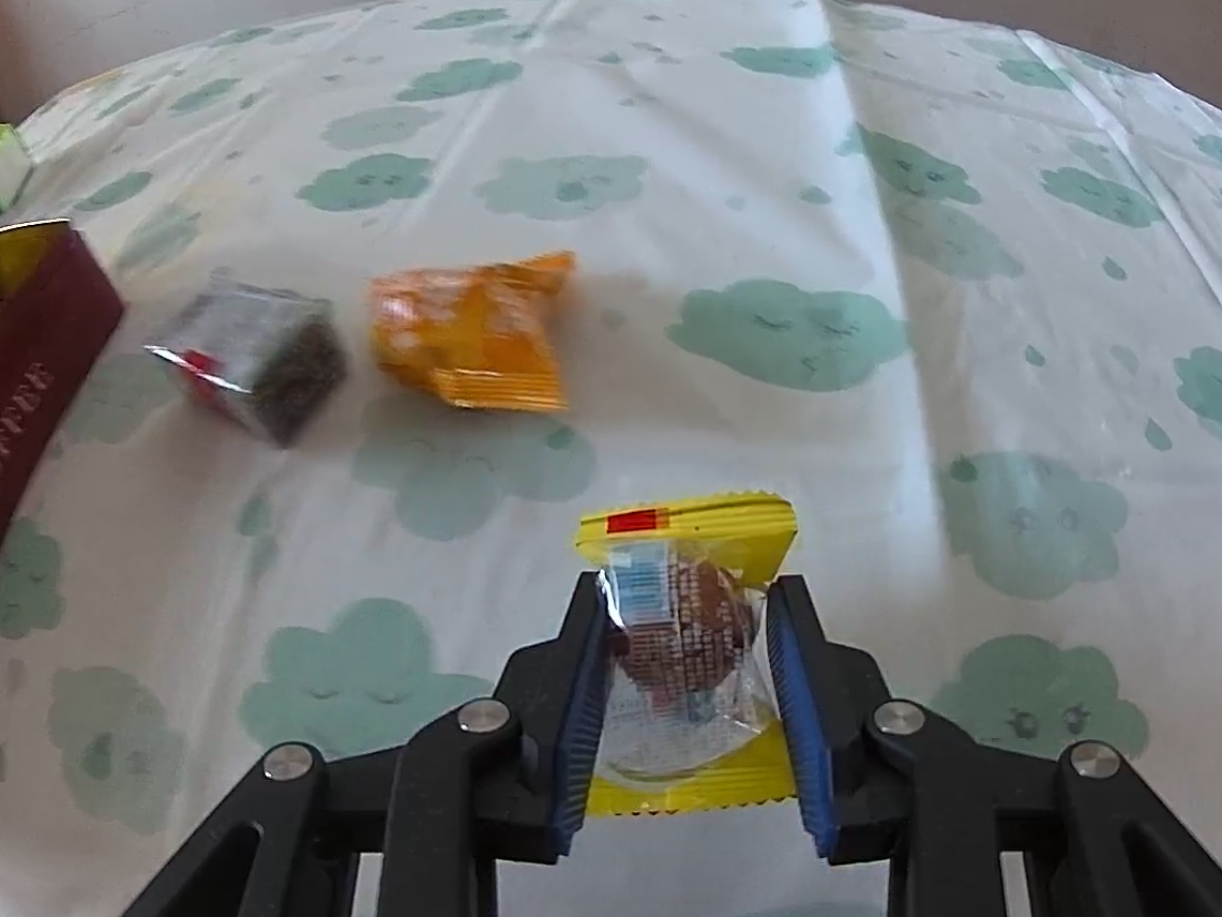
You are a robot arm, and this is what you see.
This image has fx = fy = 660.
(1) How wide does the hand have to open to take the orange packet at (459, 335)?
Solution: approximately 3.5 centimeters
(2) Measure the yellow-edged packet at (691, 736) to the orange packet at (459, 335), straight line.
Solution: approximately 10.4 centimeters
